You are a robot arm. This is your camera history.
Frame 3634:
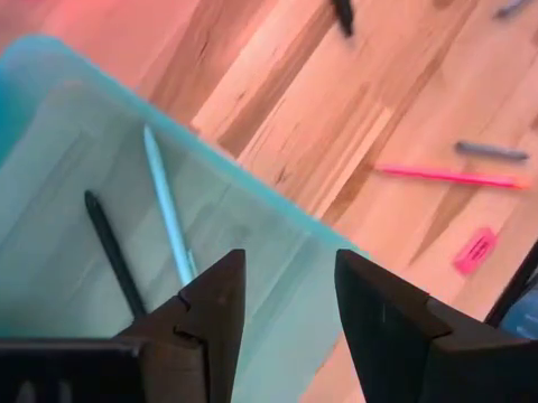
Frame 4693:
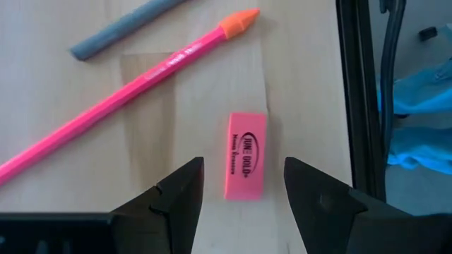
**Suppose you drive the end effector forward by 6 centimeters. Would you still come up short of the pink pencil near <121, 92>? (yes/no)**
no

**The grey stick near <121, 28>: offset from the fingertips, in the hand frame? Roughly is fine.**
left by 7 centimeters, then up by 6 centimeters, then forward by 4 centimeters

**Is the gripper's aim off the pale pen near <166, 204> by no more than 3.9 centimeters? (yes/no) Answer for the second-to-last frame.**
no

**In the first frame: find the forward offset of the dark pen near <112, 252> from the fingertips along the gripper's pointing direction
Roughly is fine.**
14 centimeters

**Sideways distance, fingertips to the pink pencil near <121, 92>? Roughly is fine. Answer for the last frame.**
left by 7 centimeters

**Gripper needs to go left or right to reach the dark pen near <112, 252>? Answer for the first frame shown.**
left

